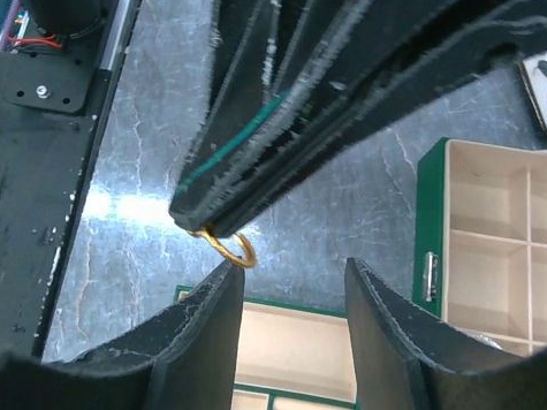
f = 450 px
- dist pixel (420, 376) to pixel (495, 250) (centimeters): 36.6
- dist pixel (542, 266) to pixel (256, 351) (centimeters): 26.4
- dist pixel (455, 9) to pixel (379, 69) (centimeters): 1.8
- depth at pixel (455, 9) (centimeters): 8.6
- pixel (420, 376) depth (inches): 2.4
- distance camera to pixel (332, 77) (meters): 0.089
